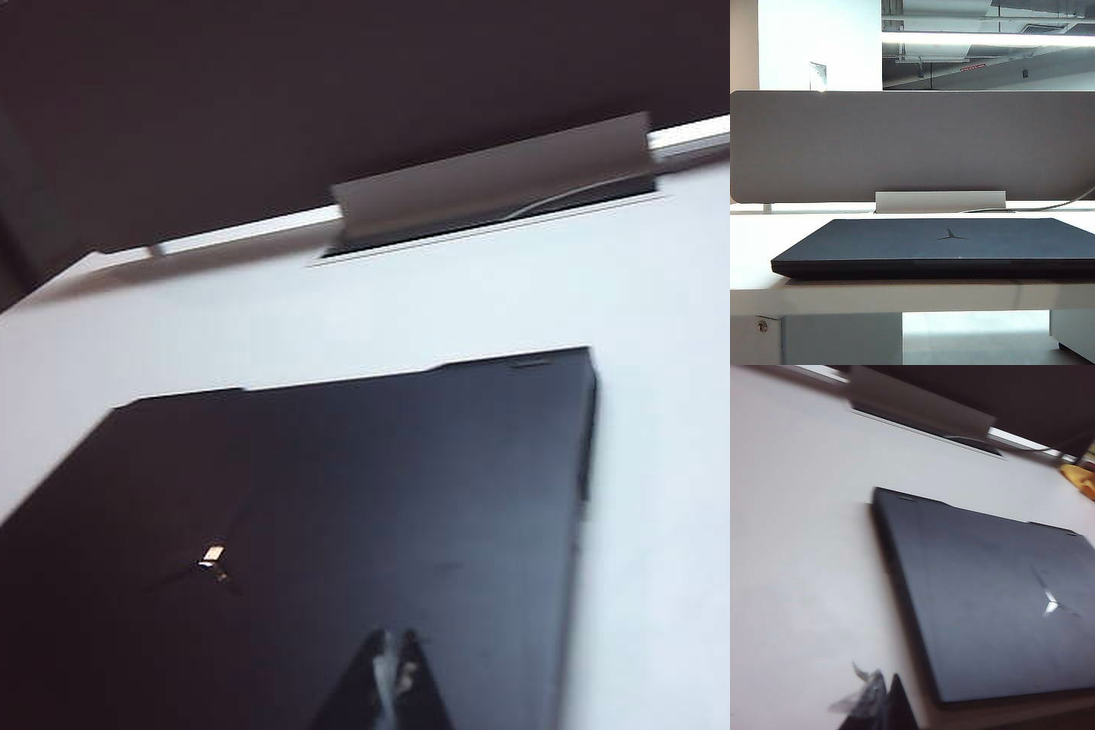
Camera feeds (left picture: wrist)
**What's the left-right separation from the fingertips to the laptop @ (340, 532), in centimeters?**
Measured left/right from the fingertips, the laptop @ (340, 532) sits 5.2 centimeters to the left.

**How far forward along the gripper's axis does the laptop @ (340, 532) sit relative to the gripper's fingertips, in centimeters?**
Measured along the approach axis, the fingertips are short of the laptop @ (340, 532) by 18.6 centimeters.

